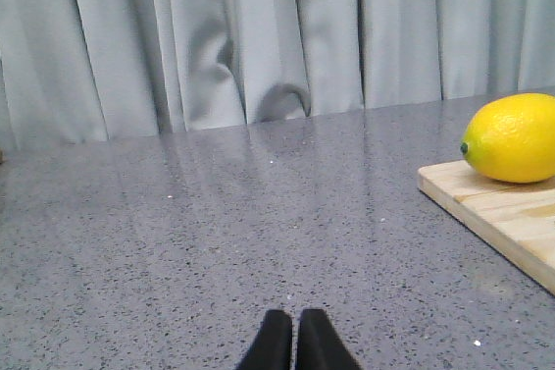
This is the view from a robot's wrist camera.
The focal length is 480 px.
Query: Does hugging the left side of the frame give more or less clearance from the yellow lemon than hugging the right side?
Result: More.
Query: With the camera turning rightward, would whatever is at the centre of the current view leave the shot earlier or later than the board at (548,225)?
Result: Earlier.
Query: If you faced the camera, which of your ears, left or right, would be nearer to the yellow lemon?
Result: Left.
